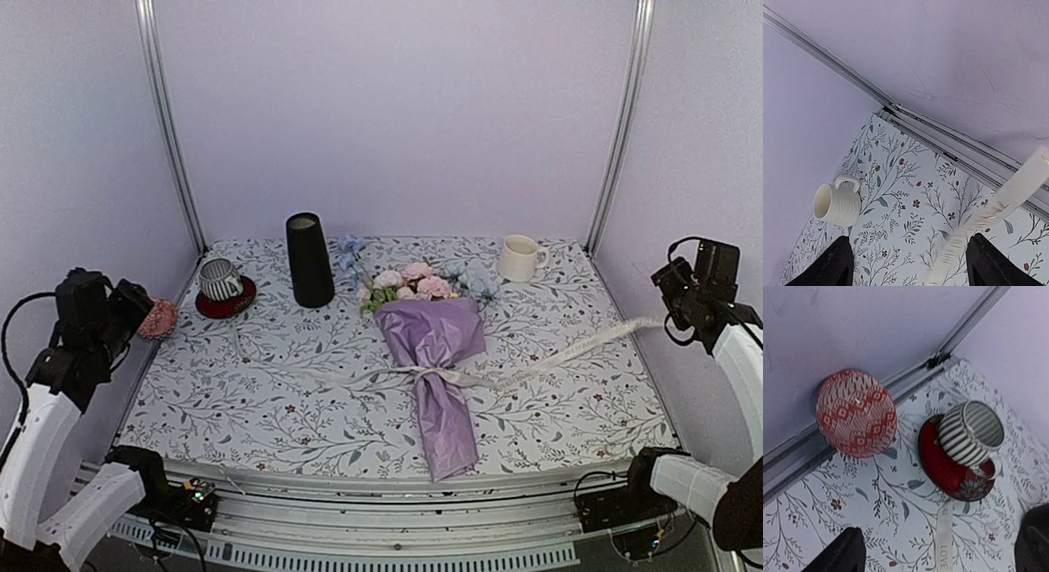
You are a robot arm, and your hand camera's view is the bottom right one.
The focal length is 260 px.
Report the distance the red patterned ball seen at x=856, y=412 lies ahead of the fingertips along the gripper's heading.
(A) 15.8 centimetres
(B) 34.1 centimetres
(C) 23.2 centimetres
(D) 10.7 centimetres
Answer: C
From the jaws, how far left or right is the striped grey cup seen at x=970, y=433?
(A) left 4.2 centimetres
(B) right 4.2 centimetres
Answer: B
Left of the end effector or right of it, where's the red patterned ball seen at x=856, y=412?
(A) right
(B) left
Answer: B
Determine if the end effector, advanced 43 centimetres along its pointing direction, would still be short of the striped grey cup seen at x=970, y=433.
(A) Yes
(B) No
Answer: B
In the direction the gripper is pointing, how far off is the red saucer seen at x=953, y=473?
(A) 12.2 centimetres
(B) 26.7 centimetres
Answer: B
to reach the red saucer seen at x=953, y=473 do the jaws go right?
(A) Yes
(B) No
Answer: A
